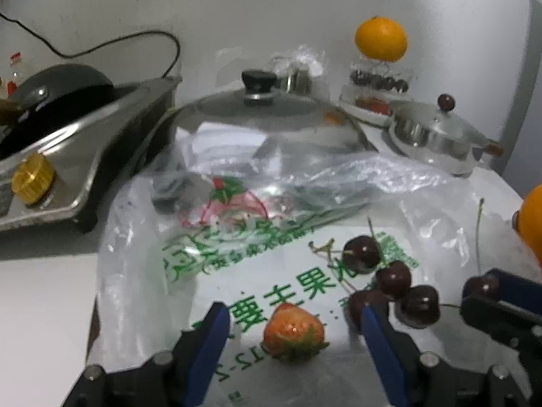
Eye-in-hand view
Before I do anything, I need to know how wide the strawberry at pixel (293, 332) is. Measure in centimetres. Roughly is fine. It's about 3 centimetres across.
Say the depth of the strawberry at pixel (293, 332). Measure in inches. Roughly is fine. 5 inches or so.
